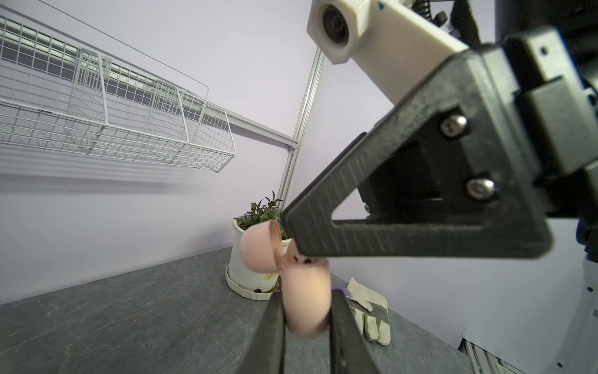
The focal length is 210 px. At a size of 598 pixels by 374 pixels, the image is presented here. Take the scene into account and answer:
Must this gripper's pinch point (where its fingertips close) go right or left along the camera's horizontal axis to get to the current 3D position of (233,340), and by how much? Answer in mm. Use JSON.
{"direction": "left", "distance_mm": 126}

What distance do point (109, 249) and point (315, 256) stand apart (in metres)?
0.584

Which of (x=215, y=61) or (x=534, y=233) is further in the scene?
(x=215, y=61)

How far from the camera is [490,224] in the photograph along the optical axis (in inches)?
2.48

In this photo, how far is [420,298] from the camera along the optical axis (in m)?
0.670

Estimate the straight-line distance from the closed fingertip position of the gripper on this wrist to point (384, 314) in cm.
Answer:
61.9

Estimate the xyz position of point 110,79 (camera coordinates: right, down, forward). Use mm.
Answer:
(-331, -169, 362)

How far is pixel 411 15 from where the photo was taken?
8.7 centimetres

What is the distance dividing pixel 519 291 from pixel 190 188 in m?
0.931

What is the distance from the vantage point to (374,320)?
1.780ft

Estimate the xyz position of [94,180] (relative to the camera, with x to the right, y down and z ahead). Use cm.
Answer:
(-41.0, -0.7, 41.4)

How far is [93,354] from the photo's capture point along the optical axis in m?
0.301

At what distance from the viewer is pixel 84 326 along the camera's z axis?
333 millimetres

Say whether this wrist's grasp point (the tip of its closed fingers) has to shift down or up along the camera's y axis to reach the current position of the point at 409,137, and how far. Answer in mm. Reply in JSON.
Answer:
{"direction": "up", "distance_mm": 65}

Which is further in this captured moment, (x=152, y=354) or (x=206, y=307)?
(x=206, y=307)

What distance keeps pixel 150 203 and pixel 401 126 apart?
594mm

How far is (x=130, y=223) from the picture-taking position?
18.89 inches

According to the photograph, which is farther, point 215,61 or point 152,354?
point 215,61

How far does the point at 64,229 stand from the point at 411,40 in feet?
1.961

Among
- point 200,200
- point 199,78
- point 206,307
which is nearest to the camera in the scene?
point 206,307

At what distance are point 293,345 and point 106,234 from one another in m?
0.449

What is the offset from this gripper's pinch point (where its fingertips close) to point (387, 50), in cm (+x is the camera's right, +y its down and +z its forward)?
(4.0, -10.9, 0.2)

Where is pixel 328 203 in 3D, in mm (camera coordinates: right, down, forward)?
(9, 7, 75)

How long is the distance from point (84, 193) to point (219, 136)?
302 millimetres

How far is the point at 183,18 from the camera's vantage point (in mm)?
433

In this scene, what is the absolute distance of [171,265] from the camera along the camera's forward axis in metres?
0.528

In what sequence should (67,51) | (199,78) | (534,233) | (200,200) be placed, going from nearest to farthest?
(534,233), (67,51), (199,78), (200,200)
